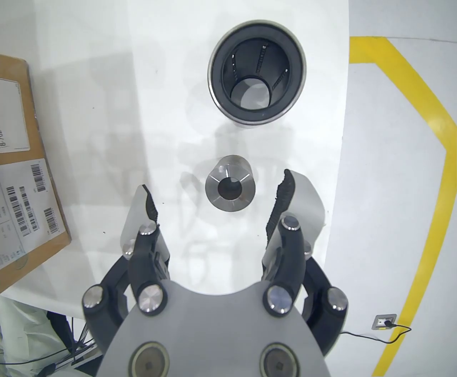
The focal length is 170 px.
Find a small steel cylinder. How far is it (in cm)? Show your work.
Pixel: (230, 188)
Endpoints: (205, 190), (252, 178)
Apparent span = sqrt((252 - 205)^2 + (190 - 178)^2) = 49 px
Real span ≈ 3.6 cm
Depth = focal length * real span / apparent span = 170 * 3.6 / 49 = 12.5 cm
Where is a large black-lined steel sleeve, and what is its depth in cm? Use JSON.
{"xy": [256, 92], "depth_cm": 14.9}
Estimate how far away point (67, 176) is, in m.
0.203
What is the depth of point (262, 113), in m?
0.088
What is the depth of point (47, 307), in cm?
29.5
